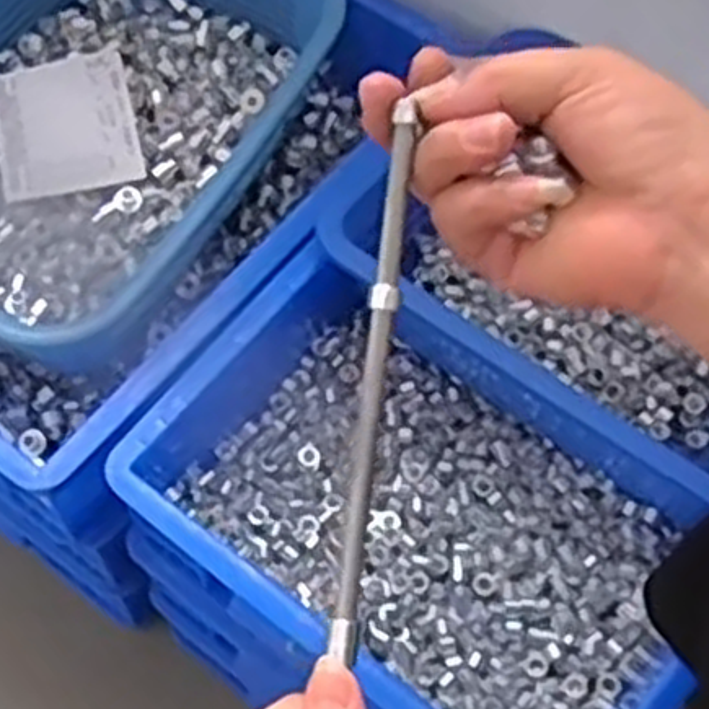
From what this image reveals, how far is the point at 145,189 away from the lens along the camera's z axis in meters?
0.723

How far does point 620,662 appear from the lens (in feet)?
2.043

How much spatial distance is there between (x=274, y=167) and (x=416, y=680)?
1.189ft

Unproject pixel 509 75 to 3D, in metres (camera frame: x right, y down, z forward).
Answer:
(0.050, -0.091, 0.383)

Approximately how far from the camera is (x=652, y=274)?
376mm

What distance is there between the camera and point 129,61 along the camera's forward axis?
78.1 cm

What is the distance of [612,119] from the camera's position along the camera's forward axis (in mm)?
368

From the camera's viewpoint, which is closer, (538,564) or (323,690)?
(323,690)

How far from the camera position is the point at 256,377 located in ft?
2.357

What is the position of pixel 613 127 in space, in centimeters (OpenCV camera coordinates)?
(8.1, -7.1, 36.9)

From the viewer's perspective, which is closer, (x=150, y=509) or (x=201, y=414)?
(x=150, y=509)

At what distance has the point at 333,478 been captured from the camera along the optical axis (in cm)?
69.9

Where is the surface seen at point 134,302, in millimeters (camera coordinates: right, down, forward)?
(-132, -31, 678)

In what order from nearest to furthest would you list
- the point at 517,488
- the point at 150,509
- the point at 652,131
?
1. the point at 652,131
2. the point at 150,509
3. the point at 517,488

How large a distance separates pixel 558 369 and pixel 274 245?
0.191 meters

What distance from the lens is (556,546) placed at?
65.9cm

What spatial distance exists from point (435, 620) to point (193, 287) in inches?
10.27

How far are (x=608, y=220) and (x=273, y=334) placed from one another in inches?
14.82

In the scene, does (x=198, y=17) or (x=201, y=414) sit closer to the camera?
(x=201, y=414)

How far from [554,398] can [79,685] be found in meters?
0.454

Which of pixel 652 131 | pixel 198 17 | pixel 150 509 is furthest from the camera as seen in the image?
pixel 198 17

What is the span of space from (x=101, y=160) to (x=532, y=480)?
0.333 metres

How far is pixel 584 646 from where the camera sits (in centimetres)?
62.7
